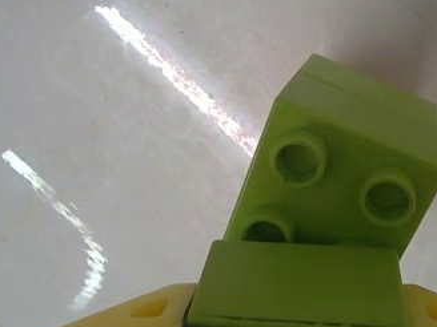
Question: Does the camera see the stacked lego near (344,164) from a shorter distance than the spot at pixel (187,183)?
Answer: Yes.

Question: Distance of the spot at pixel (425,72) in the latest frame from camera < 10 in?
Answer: Yes.

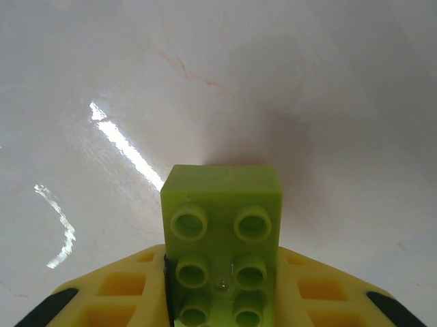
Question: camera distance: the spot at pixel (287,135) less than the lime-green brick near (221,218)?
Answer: No.

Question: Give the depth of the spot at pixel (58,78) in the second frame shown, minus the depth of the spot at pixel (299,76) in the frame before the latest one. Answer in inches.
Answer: 0.8 in.

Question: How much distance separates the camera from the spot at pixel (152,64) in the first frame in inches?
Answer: Approximately 7.0 in.

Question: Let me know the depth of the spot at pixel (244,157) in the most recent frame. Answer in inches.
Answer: Approximately 5.0 in.

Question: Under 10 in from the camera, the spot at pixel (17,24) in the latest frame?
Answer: Yes.

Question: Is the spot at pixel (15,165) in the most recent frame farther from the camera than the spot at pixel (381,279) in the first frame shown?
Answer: Yes.

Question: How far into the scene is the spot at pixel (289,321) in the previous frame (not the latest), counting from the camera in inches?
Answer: Approximately 2.9 in.

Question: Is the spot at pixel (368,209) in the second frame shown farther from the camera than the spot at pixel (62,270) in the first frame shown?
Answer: No.

